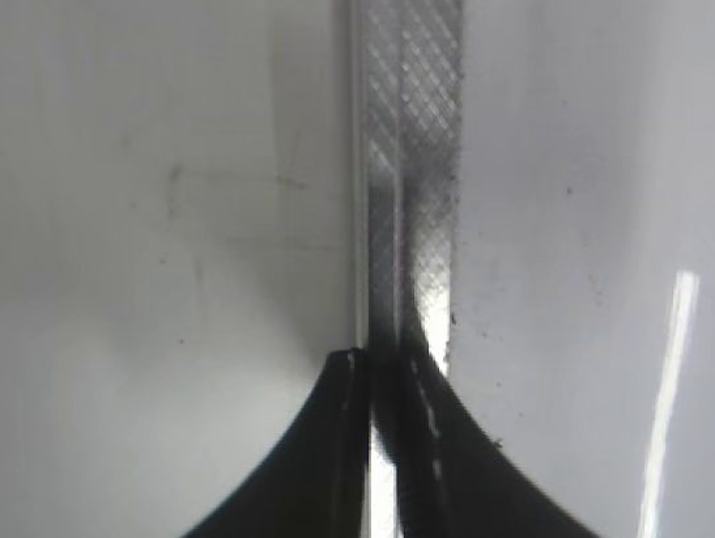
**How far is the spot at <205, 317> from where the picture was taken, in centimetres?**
approx. 11.9 cm

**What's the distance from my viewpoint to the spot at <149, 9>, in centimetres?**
approx. 9.8 cm

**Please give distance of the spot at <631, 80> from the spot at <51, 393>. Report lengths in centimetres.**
approx. 11.9 cm

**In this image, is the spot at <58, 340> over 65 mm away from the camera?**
yes

